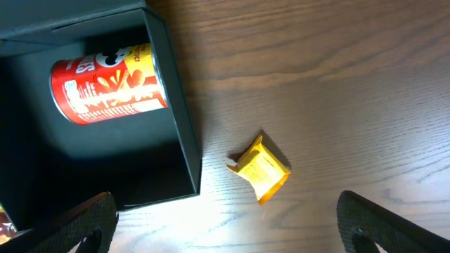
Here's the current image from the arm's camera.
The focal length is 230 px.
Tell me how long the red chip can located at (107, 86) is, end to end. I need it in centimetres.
9.9 cm.
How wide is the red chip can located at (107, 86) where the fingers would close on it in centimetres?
6.2 cm.
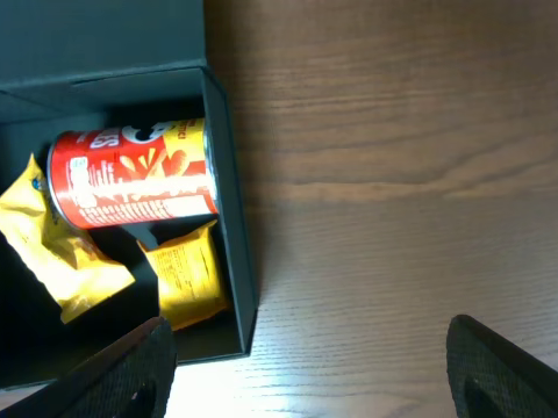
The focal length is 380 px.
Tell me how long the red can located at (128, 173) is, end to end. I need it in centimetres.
9.8 cm.
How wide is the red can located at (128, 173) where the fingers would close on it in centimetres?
6.2 cm.
